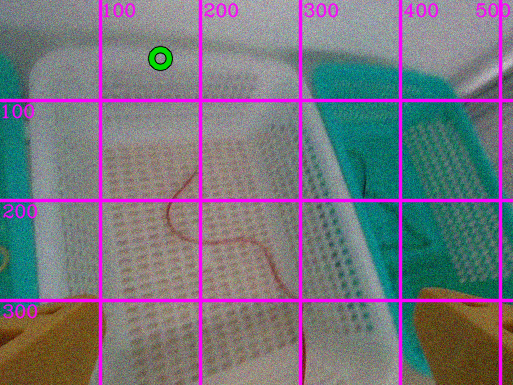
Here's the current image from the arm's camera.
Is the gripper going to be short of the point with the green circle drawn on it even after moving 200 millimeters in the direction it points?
Yes

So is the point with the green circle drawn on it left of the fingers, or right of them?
Left

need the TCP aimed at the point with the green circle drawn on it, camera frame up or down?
Up

